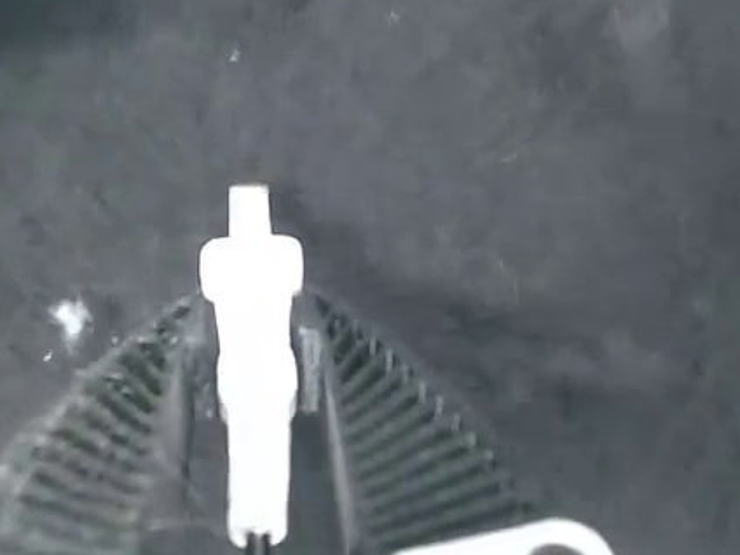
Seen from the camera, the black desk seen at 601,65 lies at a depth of 0.135 m.
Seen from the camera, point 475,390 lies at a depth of 0.140 m.
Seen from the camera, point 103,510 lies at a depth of 0.079 m.
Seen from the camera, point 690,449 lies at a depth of 0.150 m.
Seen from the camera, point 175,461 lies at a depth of 0.088 m.
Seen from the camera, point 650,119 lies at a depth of 0.138 m.
